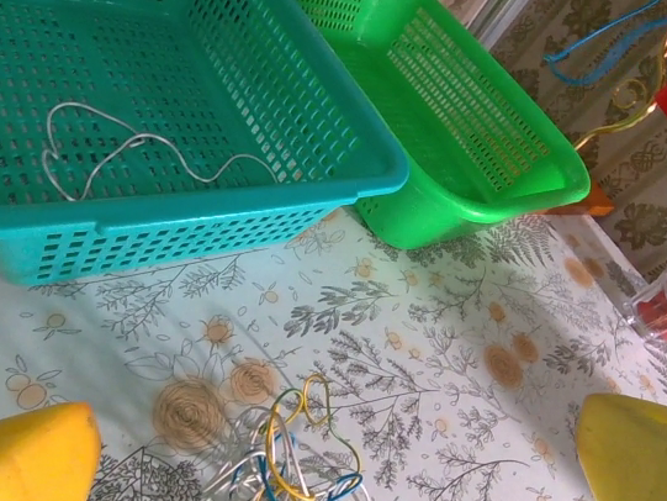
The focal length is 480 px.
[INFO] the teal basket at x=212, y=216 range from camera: 21.5 centimetres
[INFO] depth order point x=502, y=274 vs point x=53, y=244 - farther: point x=502, y=274
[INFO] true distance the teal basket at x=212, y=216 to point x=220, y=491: 14.4 centimetres
